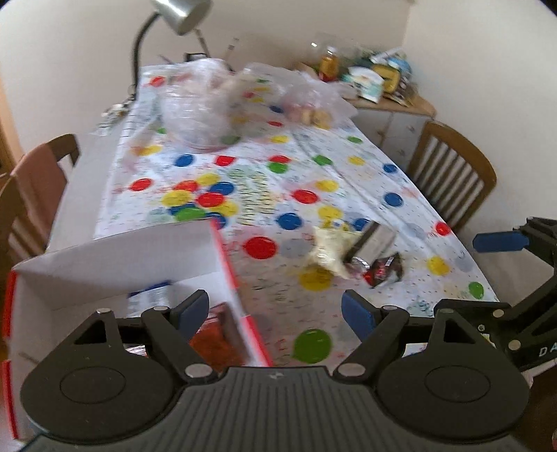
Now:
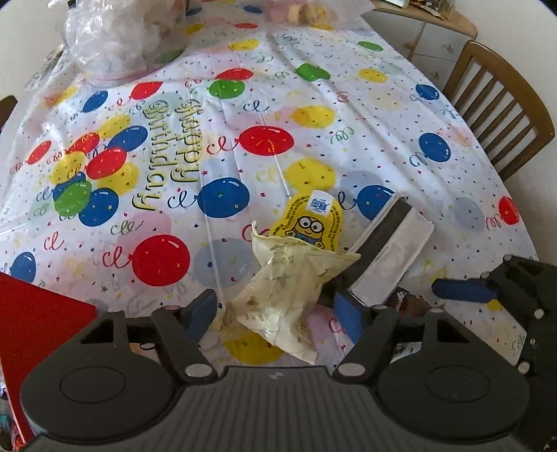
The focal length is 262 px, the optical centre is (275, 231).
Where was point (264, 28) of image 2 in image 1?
[288, 127]
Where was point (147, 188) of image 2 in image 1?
[244, 215]
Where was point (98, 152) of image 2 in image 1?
[202, 193]
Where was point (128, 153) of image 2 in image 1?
[226, 196]
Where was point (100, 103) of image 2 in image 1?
[188, 162]
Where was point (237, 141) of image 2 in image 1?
[291, 196]
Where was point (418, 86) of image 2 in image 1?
[384, 165]
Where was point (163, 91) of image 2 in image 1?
[237, 164]
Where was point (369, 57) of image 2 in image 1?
[353, 148]
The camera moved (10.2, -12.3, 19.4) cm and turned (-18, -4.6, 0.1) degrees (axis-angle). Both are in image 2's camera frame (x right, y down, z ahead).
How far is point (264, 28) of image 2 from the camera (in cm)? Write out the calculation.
In image 1: (288, 127)
Lens distortion: too large to triangulate
Depth ≈ 35.7 cm
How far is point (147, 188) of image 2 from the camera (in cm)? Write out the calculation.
In image 1: (244, 215)
Lens distortion: too large to triangulate
Depth ≈ 22.0 cm
